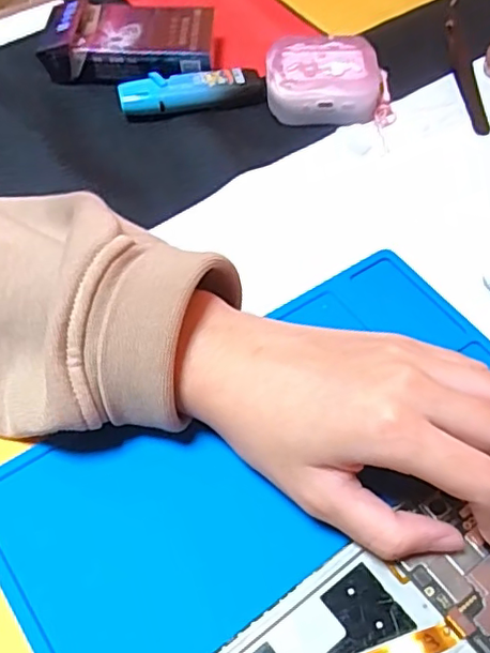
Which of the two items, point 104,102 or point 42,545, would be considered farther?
point 104,102

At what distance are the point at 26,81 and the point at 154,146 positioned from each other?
0.107 metres

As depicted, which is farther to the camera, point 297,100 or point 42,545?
point 297,100

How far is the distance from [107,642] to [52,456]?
0.081 m

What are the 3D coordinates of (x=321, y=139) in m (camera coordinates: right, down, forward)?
(0.046, -0.105, 0.373)

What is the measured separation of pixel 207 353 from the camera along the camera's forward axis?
0.774ft

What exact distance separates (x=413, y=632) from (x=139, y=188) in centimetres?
26.9

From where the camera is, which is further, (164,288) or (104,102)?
(104,102)

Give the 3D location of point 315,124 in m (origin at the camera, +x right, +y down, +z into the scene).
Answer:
(0.042, -0.115, 0.379)

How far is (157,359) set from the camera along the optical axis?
0.741 feet

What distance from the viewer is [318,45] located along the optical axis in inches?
15.10

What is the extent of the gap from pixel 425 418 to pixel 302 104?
236 millimetres

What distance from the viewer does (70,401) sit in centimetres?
23.1

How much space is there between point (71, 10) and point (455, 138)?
0.248 m

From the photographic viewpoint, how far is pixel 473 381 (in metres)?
0.214

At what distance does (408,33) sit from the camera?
432 millimetres

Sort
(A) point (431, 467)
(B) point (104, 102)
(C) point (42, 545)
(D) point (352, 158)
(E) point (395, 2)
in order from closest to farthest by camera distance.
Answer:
(A) point (431, 467) → (C) point (42, 545) → (D) point (352, 158) → (B) point (104, 102) → (E) point (395, 2)

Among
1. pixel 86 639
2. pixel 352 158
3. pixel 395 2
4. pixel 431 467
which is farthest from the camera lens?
pixel 395 2

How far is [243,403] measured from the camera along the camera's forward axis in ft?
0.741

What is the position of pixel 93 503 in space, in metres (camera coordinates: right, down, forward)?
(-0.061, 0.073, 0.245)

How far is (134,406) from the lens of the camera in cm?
23.9

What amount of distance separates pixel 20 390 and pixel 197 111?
8.29 inches

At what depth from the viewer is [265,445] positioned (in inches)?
8.65
